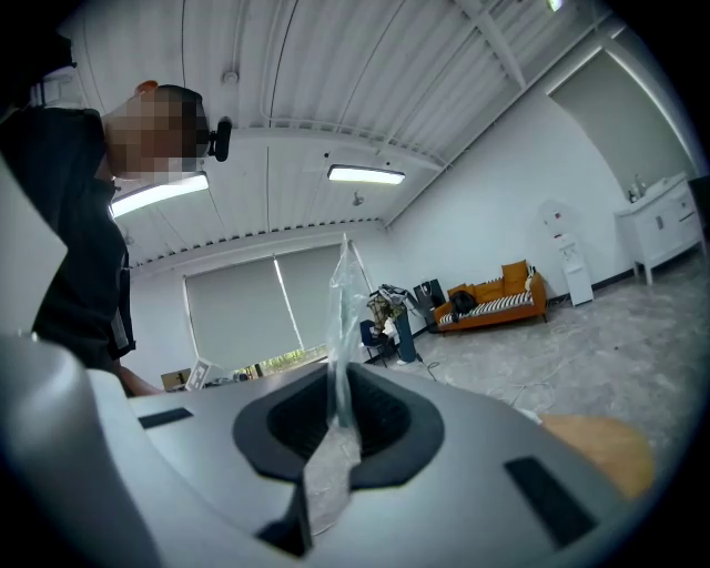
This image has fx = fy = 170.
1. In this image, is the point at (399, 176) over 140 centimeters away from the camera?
Yes.
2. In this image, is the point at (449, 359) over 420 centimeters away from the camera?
No.
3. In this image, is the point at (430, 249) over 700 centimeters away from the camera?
No.
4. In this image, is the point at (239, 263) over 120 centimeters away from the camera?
Yes.
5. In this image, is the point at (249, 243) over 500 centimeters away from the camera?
No.
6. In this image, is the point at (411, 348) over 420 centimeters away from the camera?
No.
